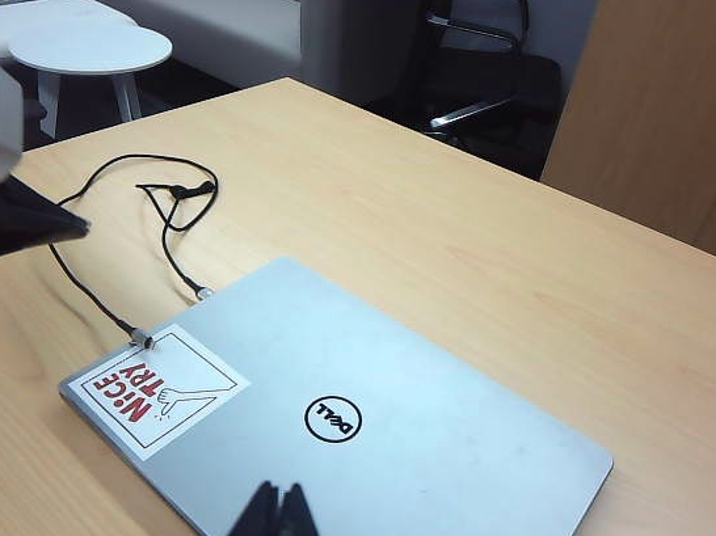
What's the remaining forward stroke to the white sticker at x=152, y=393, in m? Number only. 0.251
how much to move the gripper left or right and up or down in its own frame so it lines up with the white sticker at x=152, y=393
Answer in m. left by 0.128, down by 0.208
